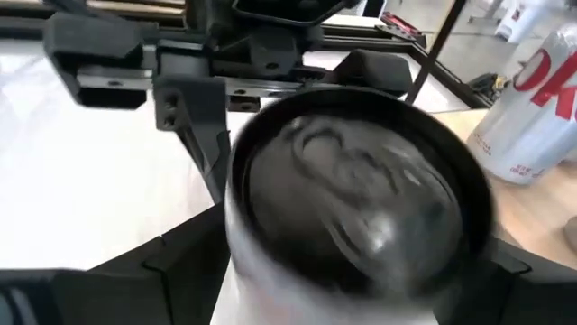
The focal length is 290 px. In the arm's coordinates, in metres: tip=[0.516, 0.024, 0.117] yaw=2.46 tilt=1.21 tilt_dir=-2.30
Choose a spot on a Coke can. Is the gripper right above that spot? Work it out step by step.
Coke can: pixel (521, 140)
Spot straight below the gripper: below the image
Gap right in the image ≈ 0.172 m
Gap up in the image ≈ 0.113 m
Image right, in the arm's axes = (cos(yaw), sin(yaw)) = (cos(2.46), sin(2.46)) = (-0.777, 0.630)
Image up, in the arm's axes = (-sin(yaw), cos(yaw)) = (-0.630, -0.777)
Move = gap right × image right + gap up × image up = 0.172 × (-0.777, 0.630) + 0.113 × (-0.630, -0.777) = (-0.205, 0.021) m
Target = tip + move = (0.516, 0.024) + (-0.205, 0.021) = (0.311, 0.045) m
Distance to move = √((-0.205)² + 0.021²) = 0.206 m
Lined up (within 0.02 m)? 0.206 ≥ 0.02, so no
